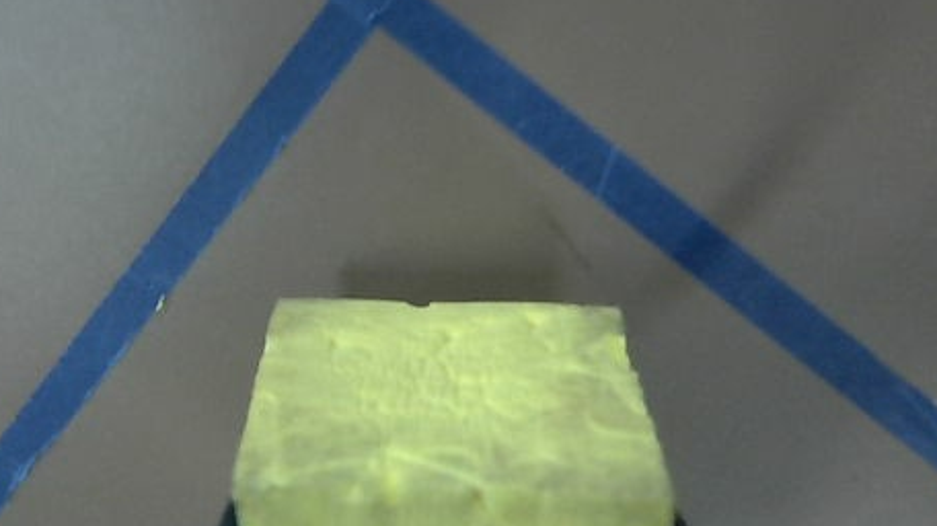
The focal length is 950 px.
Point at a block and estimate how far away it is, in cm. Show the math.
Pixel: (451, 465)
Opposite edges: (233, 480), (668, 480)
Size in the image = 668 - 233 = 435 px
Physical size ≈ 5.7 cm
Depth = focal length × physical size / size in the image = 950 × 5.7 / 435 = 12.4 cm
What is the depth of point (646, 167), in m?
0.177
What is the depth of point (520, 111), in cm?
17.7
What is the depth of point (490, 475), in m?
0.124
